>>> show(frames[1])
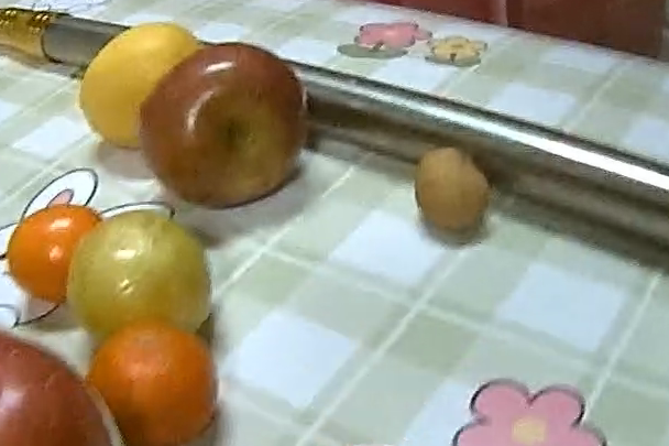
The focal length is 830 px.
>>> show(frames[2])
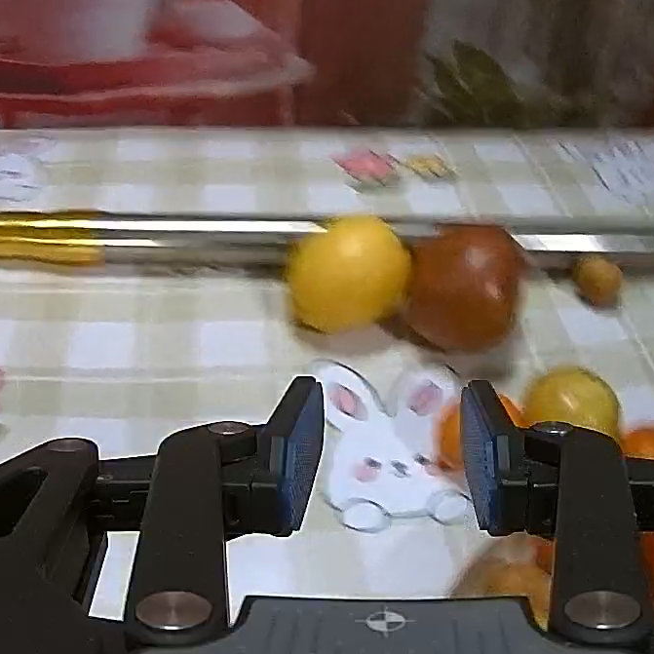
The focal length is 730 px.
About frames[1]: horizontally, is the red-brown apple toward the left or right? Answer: Left
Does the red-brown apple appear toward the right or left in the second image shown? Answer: Right
